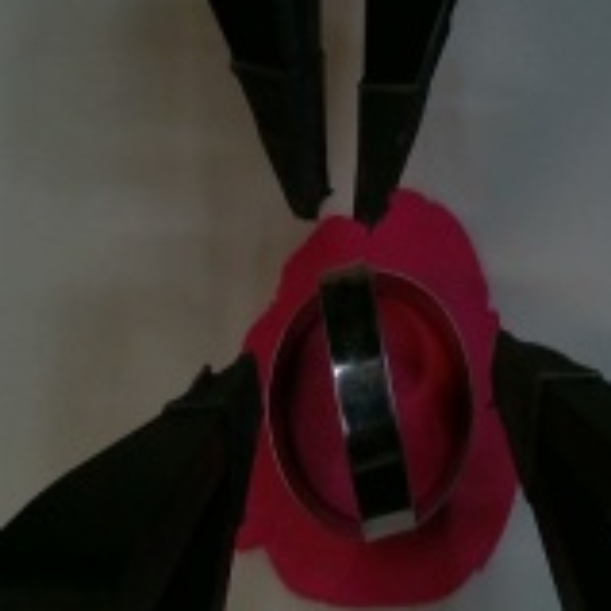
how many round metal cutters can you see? there is one round metal cutter.
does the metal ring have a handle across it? yes, it does
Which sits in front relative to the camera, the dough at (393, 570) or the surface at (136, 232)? dough at (393, 570)
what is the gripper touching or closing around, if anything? a flat piece of red dough
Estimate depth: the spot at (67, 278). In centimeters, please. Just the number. 22.4
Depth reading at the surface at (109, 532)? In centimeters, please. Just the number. 8.0
